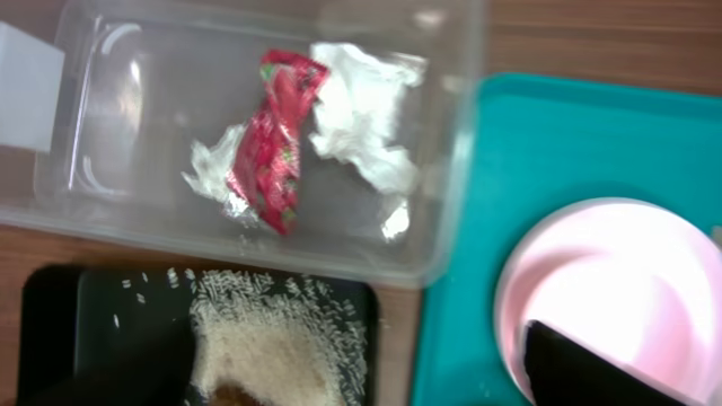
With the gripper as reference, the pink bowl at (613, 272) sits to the right.
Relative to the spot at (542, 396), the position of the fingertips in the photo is higher.
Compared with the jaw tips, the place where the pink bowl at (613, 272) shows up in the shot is higher.
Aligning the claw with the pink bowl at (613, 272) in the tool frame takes 7.9 inches right and 4.1 inches down.
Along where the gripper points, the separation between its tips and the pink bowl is 6.5 inches.
